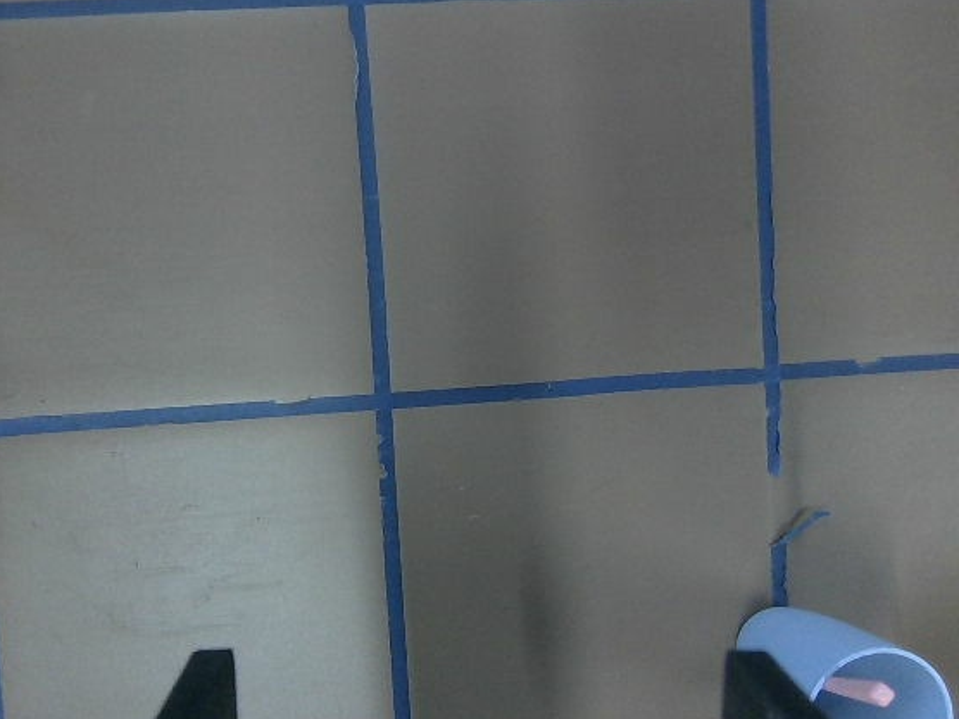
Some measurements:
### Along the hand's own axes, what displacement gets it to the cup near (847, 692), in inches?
right by 8.8, then down by 5.5, then forward by 10.2

